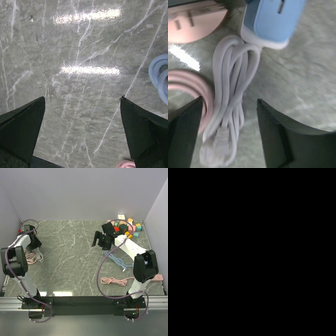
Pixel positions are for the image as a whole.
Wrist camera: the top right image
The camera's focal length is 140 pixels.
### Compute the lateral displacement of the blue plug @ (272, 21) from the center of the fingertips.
1.1 inches to the right

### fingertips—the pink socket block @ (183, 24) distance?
3.4 inches

